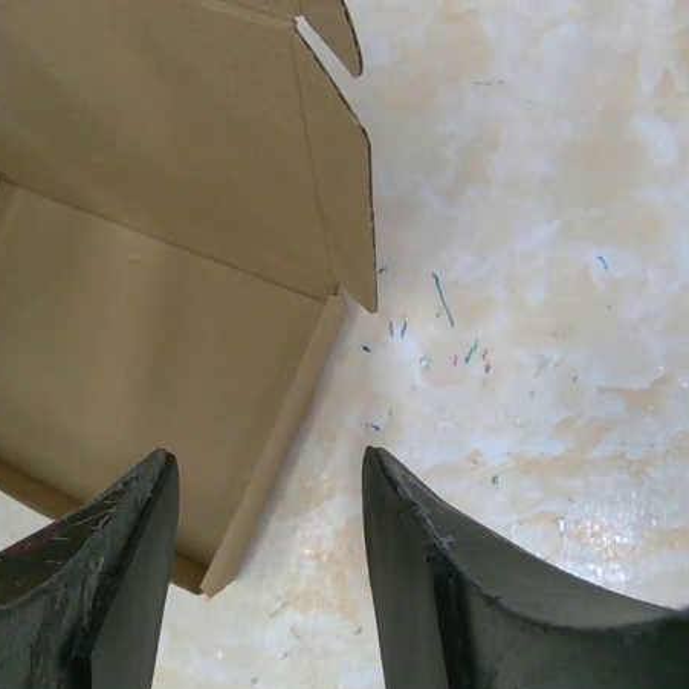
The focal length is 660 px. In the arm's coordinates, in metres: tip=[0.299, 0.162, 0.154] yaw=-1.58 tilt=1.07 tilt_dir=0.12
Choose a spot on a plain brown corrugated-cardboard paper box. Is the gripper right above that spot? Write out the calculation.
Plain brown corrugated-cardboard paper box: pixel (141, 248)
Spot straight below the gripper: (349, 479)
Error right in the picture ≈ -0.098 m
Error up in the picture ≈ 0.110 m
Picture right, in the arm's axes = (cos(yaw), sin(yaw)) = (cos(-1.58), sin(-1.58)) = (-0.009, -1.000)
Picture up, in the arm's axes = (-sin(yaw), cos(yaw)) = (1.000, -0.009)
Move = error right × picture right + error up × picture up = -0.098 × (-0.009, -1.000) + 0.110 × (1.000, -0.009) = (0.111, 0.097) m
Goal = tip + move = (0.299, 0.162) + (0.111, 0.097) = (0.410, 0.259) m
Distance to move = √(0.111² + 0.097²) = 0.147 m
Lined up (within 0.02 m)? 0.147 ≥ 0.02, so no
